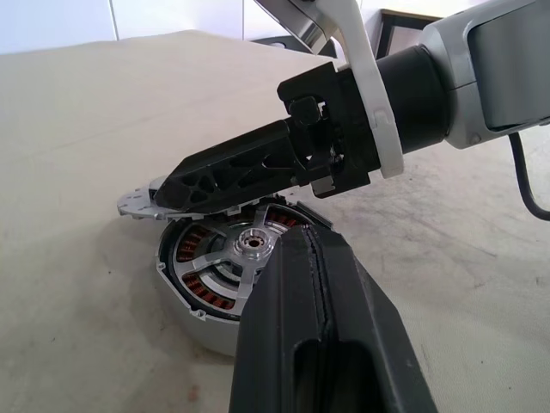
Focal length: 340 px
what is distance between the motor housing at (193, 297) and the spot at (206, 390)
Use mm. Answer: around 37 millimeters
Tell me the distance between the spot at (185, 261) and the spoked rotor at (225, 258). Use mm. Answer: around 19 millimeters
Distance of the spot at (185, 261) from the lens, in mm? Answer: around 160 millimeters
What's the distance from my viewpoint to the spot at (468, 63), in mm? Answer: around 125 millimeters
Which has the lower depth value, the spot at (328, 15) or the motor housing at (193, 297)? Answer: the spot at (328, 15)
Which is further off, the spot at (491, 201) or the spoked rotor at (225, 258)? Answer: the spot at (491, 201)
The spot at (445, 254) or the spot at (206, 390): which one is farther away from the camera? Answer: the spot at (445, 254)
distance camera the spot at (225, 174)
Use mm. Answer: around 156 millimeters
